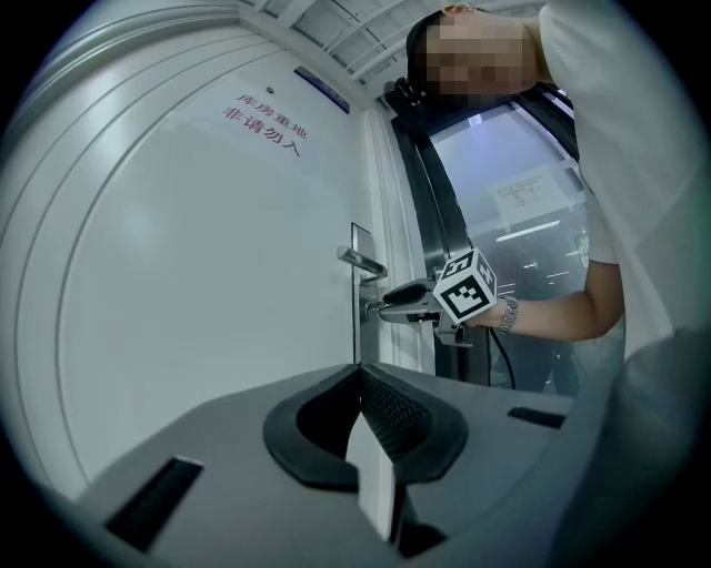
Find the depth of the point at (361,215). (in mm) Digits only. 422
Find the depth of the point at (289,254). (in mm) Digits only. 252
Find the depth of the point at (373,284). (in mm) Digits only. 381
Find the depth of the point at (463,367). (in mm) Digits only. 553
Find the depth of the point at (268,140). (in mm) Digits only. 246
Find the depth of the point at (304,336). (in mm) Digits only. 244
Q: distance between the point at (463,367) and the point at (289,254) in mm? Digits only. 717
